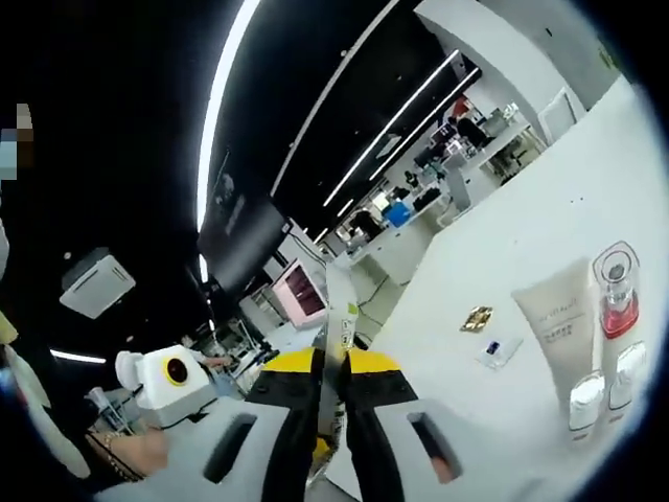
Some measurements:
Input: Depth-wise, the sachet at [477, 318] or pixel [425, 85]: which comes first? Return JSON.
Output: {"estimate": "sachet at [477, 318]"}
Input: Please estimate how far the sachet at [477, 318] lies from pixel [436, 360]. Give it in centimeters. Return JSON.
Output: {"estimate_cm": 11.8}
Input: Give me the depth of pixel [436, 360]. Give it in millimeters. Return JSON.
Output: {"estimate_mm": 361}
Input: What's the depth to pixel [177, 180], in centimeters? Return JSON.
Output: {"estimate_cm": 197.3}
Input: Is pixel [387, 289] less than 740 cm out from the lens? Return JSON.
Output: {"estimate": true}
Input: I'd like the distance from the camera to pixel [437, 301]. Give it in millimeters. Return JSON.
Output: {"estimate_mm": 561}
